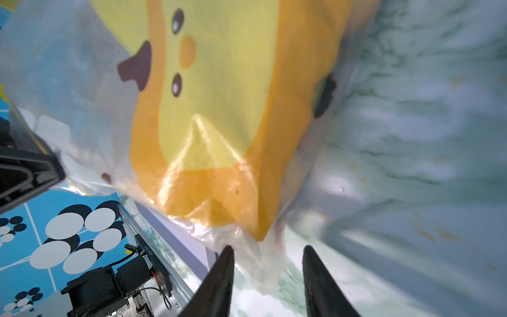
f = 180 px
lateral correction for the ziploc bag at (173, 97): Left.
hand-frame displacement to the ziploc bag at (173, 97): 34 mm to the left; 77 mm up; 5 mm forward.
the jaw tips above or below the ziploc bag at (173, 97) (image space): Below.
